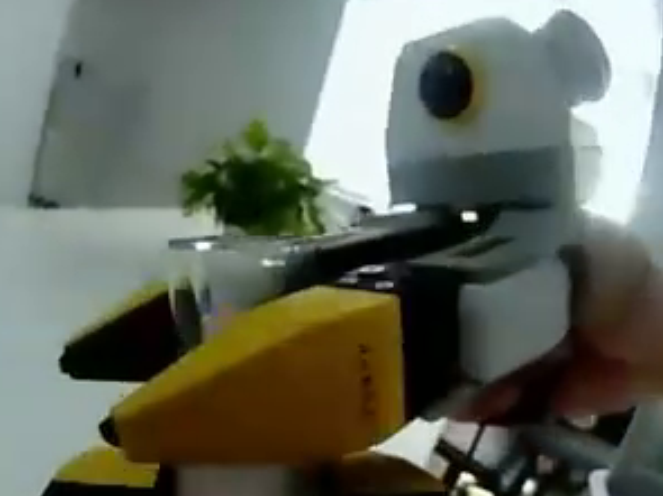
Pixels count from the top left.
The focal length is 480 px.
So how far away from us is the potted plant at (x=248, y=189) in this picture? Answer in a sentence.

The image puts the potted plant at (x=248, y=189) at a depth of 107.5 cm.

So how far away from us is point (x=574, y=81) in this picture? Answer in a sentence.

The image puts point (x=574, y=81) at a depth of 13.5 cm.

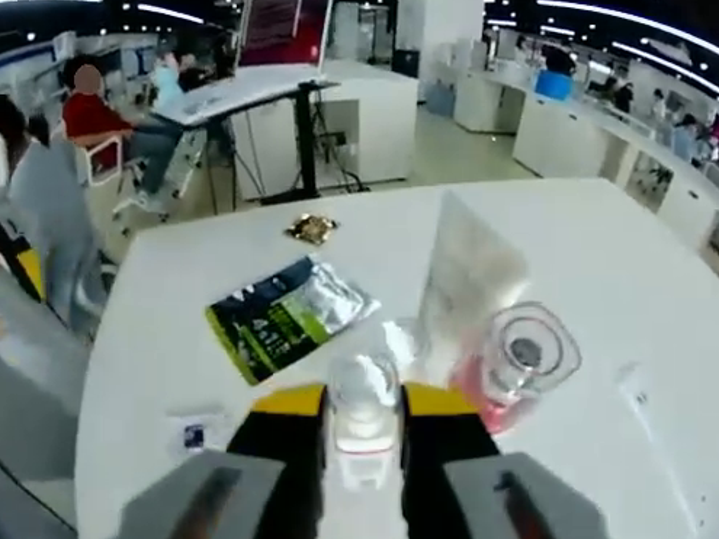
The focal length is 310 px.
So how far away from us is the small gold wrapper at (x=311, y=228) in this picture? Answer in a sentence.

The image puts the small gold wrapper at (x=311, y=228) at a depth of 42.5 cm.

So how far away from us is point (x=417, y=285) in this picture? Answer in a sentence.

The image puts point (x=417, y=285) at a depth of 34.9 cm.

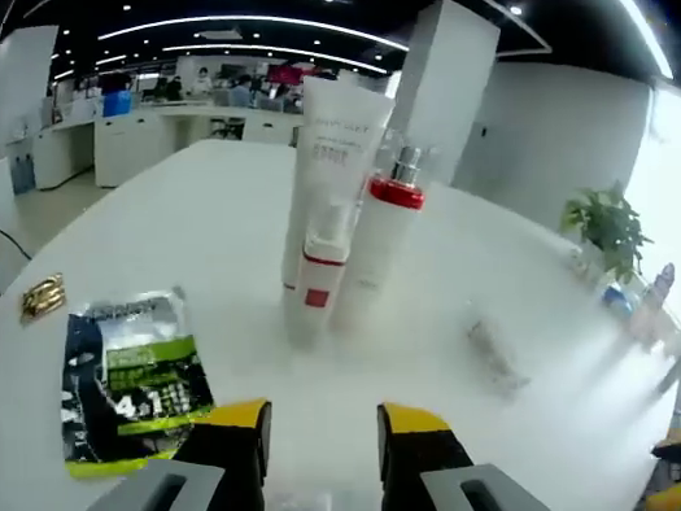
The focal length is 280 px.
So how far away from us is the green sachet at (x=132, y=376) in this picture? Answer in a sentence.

The image puts the green sachet at (x=132, y=376) at a depth of 13.5 cm.

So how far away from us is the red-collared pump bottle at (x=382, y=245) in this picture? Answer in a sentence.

The image puts the red-collared pump bottle at (x=382, y=245) at a depth of 19.6 cm.

